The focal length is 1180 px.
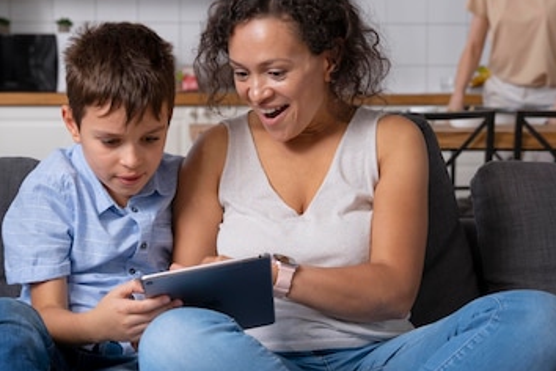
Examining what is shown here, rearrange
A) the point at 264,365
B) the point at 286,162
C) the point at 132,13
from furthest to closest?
the point at 132,13, the point at 286,162, the point at 264,365

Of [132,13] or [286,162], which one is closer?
[286,162]

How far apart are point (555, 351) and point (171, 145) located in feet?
11.5

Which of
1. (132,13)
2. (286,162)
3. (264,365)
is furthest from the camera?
(132,13)

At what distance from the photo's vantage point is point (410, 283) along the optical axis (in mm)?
1886

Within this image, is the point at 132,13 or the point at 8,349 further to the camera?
the point at 132,13

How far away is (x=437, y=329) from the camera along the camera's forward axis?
5.88 feet

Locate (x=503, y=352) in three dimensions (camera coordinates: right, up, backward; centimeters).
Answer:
(32, -24, -168)

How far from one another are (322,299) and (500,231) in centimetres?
55

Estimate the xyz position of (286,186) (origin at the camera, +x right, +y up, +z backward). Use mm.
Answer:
(15, -1, -1989)

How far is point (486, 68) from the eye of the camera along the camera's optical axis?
17.2ft

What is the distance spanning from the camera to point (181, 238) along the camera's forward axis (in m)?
1.95

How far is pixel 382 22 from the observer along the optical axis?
5685 mm

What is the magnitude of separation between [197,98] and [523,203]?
285 centimetres

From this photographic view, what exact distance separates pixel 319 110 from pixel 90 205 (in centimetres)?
43

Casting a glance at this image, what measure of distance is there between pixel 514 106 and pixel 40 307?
314 centimetres

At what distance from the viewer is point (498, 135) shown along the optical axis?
3.81 meters

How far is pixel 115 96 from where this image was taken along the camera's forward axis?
71.2 inches

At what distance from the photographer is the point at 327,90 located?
2031 mm

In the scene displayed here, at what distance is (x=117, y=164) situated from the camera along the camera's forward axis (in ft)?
6.05

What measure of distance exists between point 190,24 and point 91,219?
12.3ft

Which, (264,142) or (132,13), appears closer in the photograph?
(264,142)

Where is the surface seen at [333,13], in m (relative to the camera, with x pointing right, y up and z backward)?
(0.09, 0.28, -1.96)
